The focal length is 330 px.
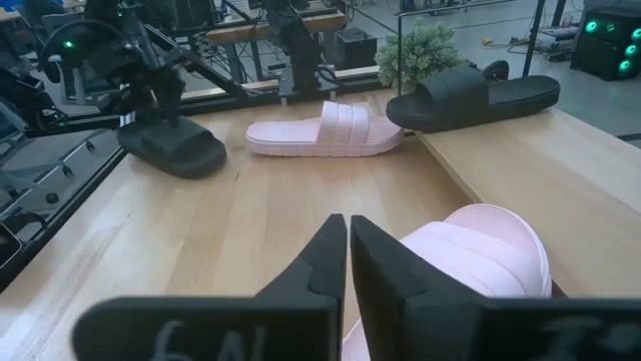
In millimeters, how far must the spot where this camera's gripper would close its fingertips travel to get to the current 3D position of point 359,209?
289

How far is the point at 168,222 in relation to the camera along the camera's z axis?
420mm

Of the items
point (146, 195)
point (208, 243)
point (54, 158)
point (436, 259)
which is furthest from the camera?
point (54, 158)

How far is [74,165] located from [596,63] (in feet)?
15.02

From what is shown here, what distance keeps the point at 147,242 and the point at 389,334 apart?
397 millimetres

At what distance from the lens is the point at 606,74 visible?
2.75 m

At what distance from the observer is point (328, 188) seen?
43.9 cm

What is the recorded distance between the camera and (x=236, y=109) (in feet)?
2.39

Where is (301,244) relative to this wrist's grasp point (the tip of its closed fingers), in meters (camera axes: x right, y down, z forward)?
(-0.031, 0.053, 0.249)

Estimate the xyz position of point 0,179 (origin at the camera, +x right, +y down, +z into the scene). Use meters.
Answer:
(-2.403, 0.007, 2.415)

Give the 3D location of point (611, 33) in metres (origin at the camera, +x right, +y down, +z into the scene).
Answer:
(2.408, -1.204, 2.668)

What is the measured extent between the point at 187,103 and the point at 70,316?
0.55 m

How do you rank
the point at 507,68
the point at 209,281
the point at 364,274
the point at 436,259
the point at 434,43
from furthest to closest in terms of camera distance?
the point at 507,68, the point at 434,43, the point at 209,281, the point at 436,259, the point at 364,274

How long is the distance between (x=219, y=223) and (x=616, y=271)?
0.38 meters

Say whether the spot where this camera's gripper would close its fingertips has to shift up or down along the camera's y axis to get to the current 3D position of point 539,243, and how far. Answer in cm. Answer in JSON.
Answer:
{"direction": "down", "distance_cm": 2.9}

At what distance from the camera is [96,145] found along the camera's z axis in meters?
2.96

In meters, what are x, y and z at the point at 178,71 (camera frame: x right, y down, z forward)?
(-0.227, -0.171, 0.516)

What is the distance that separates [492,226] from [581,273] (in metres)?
0.07

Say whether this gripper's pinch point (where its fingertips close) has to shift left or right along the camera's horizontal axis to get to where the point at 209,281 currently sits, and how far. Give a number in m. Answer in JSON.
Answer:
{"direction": "left", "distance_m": 0.124}

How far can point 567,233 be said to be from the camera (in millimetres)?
265

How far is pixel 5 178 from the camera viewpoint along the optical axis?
243.0cm

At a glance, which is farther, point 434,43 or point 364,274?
point 434,43

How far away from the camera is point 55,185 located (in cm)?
246.8

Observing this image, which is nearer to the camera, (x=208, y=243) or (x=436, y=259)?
(x=436, y=259)

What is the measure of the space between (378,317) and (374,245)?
0.02 metres

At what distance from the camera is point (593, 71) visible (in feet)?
9.39

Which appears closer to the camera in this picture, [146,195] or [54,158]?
[146,195]
